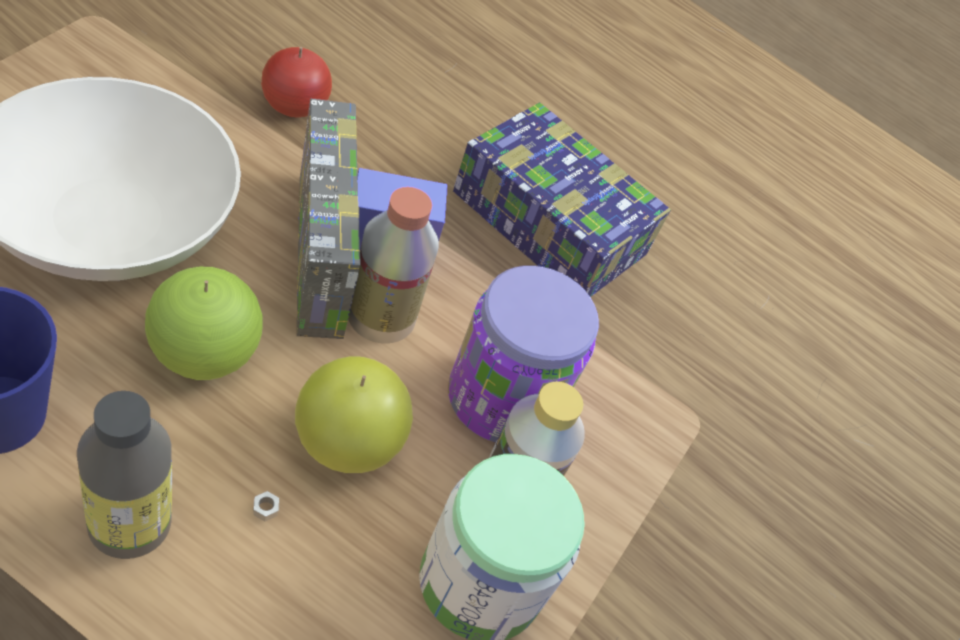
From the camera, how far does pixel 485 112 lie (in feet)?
3.304

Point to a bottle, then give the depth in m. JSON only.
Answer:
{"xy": [125, 477], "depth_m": 0.589}

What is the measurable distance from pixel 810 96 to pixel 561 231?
45.2 cm

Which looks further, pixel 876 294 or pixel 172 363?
pixel 876 294

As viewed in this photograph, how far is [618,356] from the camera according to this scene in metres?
0.861

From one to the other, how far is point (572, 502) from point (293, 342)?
269mm

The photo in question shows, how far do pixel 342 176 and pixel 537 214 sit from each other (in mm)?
175

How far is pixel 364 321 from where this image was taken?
79.7 centimetres

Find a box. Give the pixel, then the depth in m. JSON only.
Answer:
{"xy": [559, 198], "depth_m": 0.868}

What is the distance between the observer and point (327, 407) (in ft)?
2.253

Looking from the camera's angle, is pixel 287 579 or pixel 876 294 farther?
pixel 876 294

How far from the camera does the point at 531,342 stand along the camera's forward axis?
699 mm

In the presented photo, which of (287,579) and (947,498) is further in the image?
(947,498)

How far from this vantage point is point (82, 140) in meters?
0.842

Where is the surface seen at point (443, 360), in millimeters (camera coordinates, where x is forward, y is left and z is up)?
(816, 29, -32)

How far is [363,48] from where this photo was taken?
102.2 centimetres

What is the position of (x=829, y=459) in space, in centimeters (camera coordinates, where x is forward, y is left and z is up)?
(84.7, -28.4, -11.4)

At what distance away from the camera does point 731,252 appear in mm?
968

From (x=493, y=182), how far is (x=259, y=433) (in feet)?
0.978
